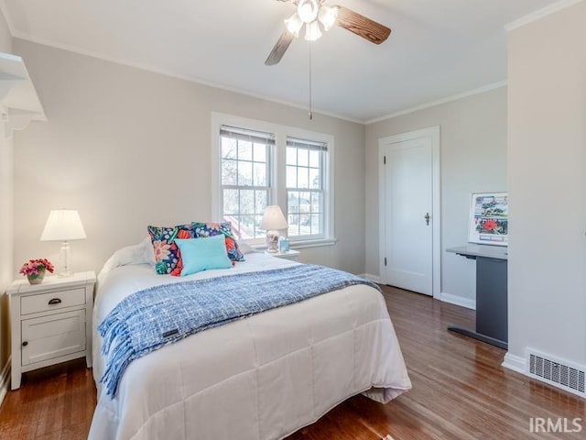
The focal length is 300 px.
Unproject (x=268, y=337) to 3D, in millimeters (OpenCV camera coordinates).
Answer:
(-110, 533, 1348)

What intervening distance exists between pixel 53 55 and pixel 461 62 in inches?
138

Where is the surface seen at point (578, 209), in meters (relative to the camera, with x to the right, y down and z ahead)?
(1.83, -0.07, 1.91)

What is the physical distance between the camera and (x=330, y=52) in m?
2.55

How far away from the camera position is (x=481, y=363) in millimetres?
2277

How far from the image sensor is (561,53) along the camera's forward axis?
1.97 meters

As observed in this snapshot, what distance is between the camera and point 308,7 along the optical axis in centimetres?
160

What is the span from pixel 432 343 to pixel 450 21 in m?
2.56

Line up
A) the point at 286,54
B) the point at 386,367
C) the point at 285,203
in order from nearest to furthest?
the point at 386,367 < the point at 286,54 < the point at 285,203

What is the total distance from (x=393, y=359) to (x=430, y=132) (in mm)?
3136

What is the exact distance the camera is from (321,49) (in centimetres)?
251

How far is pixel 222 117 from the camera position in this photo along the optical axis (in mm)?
3246

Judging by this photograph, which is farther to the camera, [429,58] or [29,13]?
[429,58]

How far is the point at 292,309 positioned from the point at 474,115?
10.9 ft

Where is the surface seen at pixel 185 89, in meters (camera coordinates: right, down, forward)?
(-1.09, -1.32, 3.02)

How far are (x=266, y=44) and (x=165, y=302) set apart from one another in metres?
2.11

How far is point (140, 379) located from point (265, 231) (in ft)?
8.79

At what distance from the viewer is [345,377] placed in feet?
5.28

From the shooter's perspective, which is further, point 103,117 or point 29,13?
point 103,117

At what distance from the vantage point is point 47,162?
2.37 metres

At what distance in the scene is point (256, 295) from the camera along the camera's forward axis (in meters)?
1.55

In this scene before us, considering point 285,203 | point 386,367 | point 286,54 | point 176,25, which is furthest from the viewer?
point 285,203

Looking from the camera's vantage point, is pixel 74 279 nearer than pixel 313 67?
Yes
